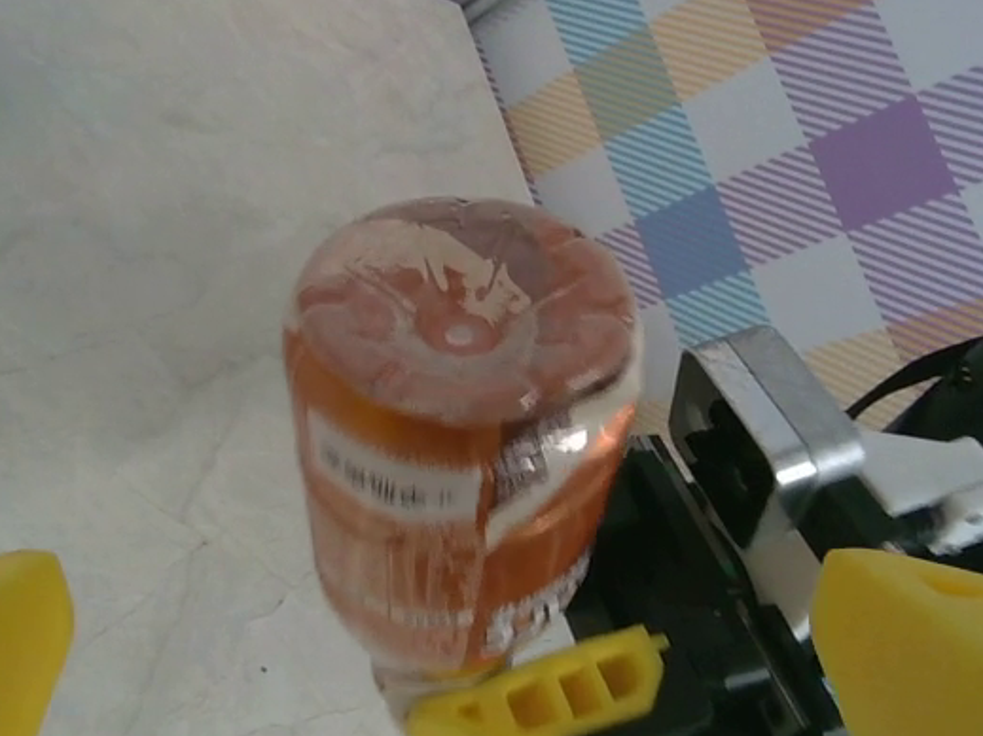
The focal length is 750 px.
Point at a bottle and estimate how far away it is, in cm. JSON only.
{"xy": [464, 371], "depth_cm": 11.0}
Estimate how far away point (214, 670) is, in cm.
34.9
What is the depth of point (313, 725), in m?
0.38
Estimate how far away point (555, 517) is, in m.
0.12
